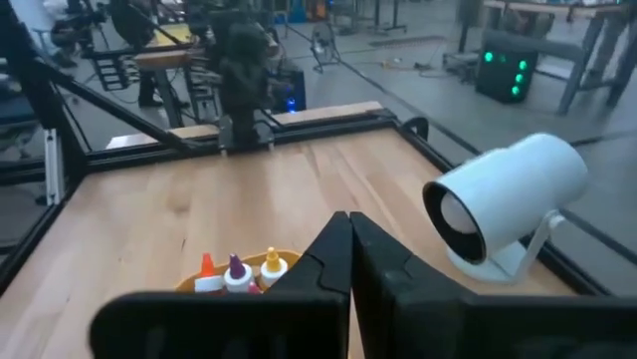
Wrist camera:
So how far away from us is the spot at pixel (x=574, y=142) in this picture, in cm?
Depth: 238 cm.
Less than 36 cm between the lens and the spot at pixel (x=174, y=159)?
nope
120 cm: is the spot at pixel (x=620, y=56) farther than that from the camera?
yep
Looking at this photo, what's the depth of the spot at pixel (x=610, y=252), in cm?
The depth is 149 cm.
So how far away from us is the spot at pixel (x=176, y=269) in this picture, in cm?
It's 45 cm away.
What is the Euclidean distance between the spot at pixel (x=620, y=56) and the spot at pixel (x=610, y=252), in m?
Looks like 2.41 m.
